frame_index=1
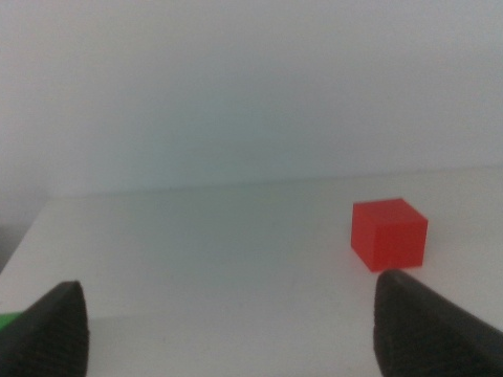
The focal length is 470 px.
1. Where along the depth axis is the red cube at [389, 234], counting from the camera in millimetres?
447 millimetres
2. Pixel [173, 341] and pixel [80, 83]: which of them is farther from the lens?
pixel [80, 83]
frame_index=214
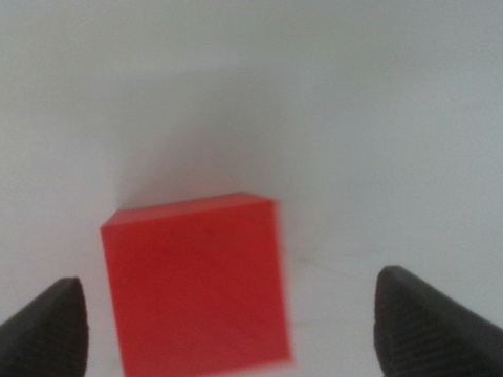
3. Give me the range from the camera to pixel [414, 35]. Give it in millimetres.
186 millimetres
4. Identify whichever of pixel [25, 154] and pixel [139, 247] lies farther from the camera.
pixel [25, 154]
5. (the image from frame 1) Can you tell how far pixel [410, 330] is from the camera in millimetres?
101 millimetres
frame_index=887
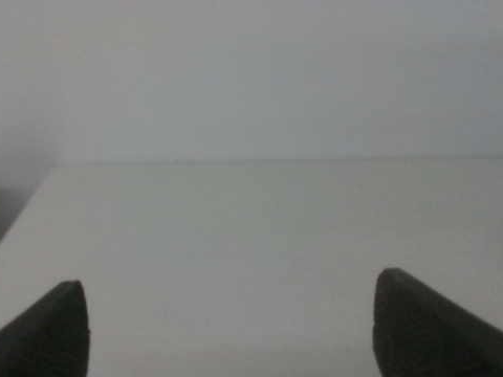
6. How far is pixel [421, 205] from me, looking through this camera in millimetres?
558 millimetres
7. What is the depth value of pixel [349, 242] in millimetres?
485 millimetres
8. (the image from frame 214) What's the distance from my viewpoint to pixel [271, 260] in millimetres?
151 millimetres
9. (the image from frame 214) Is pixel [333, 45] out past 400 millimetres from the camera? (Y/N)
N
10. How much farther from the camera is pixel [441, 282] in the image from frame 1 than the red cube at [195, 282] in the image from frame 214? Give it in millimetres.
304 millimetres
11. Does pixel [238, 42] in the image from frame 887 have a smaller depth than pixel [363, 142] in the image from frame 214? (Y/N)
N
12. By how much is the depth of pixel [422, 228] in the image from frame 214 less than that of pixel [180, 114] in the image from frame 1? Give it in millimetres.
430 millimetres
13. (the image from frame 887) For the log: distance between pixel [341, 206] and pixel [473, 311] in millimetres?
192 millimetres
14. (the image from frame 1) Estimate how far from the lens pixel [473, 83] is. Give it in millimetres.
639 millimetres
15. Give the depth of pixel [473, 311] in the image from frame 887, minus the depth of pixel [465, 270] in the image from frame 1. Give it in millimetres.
-72 millimetres
